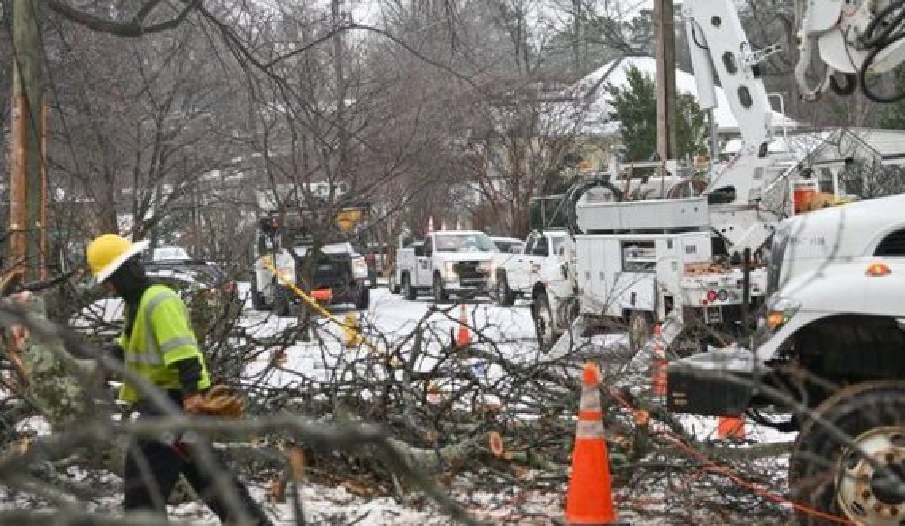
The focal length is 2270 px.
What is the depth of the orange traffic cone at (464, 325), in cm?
1785.9
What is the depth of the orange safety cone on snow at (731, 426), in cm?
1385.9
